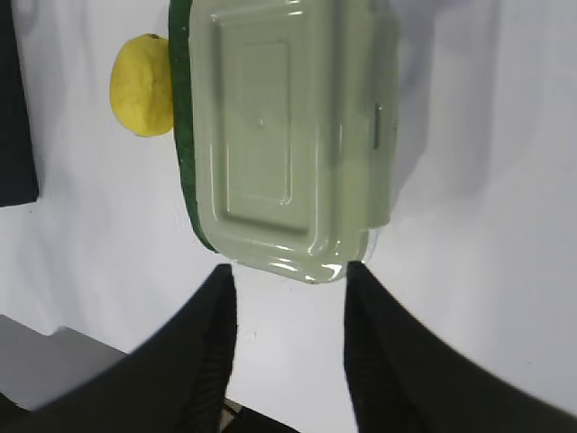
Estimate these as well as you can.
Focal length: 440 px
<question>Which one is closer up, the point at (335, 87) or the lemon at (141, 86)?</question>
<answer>I'd say the point at (335, 87).</answer>
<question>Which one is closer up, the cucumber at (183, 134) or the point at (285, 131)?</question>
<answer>I'd say the point at (285, 131).</answer>
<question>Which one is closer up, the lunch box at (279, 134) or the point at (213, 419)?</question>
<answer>I'd say the point at (213, 419).</answer>
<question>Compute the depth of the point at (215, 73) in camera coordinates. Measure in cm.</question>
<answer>Around 21.8 centimeters.</answer>
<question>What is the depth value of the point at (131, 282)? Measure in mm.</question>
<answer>Maybe 414 millimeters.</answer>
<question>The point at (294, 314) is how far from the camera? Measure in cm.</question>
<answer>Maybe 30.3 centimeters.</answer>
